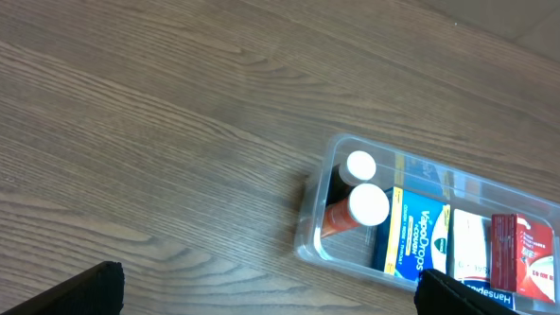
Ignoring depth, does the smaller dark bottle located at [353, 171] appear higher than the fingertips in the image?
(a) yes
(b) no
(a)
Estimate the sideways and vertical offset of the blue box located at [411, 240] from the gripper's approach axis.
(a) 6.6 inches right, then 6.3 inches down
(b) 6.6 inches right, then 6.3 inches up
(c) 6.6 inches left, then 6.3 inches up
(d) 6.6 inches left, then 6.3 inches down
(a)
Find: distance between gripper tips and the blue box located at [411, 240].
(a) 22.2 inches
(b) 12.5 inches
(b)
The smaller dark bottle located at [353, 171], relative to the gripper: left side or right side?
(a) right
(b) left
(a)
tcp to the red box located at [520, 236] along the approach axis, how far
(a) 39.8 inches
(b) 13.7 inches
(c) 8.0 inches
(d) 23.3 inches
(c)
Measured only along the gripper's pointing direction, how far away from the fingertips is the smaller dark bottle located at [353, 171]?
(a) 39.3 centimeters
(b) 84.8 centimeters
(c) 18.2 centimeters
(c)
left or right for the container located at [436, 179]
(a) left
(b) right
(b)
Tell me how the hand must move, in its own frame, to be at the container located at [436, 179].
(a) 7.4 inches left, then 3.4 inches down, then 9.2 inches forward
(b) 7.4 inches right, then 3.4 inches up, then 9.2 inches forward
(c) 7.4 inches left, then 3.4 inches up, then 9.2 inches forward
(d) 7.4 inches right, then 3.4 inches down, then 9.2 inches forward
(d)
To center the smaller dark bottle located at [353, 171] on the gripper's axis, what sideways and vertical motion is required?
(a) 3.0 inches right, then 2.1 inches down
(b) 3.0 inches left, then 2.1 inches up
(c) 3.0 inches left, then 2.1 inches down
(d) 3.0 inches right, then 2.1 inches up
(a)
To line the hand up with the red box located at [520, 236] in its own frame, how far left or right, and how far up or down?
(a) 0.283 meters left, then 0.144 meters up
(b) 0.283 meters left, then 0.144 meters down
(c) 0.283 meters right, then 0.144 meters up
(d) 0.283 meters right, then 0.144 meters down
(d)
